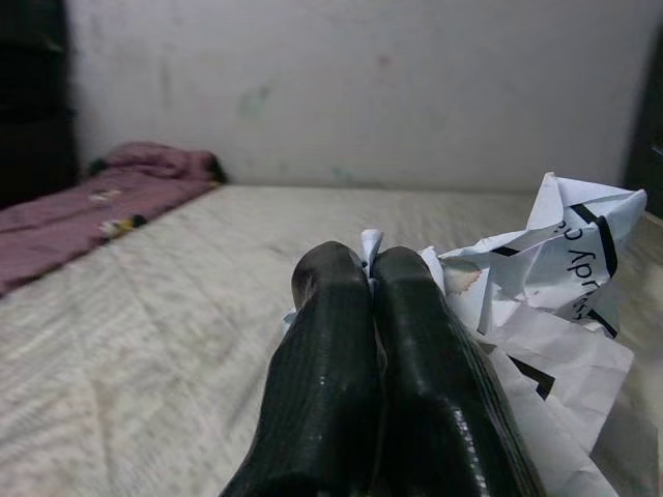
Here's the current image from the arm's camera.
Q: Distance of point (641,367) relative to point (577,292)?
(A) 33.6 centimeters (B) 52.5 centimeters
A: B
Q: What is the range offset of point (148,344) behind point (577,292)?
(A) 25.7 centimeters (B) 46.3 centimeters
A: B
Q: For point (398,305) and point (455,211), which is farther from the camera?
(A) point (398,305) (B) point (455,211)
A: B
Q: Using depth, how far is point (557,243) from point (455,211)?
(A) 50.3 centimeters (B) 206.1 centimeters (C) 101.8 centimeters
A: C
